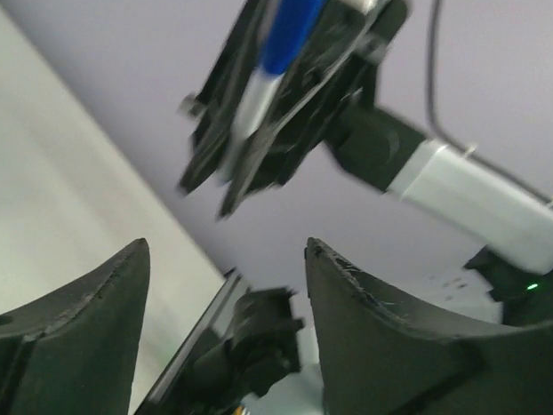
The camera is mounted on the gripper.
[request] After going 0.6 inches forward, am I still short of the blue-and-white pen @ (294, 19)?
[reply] Yes.
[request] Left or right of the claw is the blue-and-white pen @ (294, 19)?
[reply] Right.
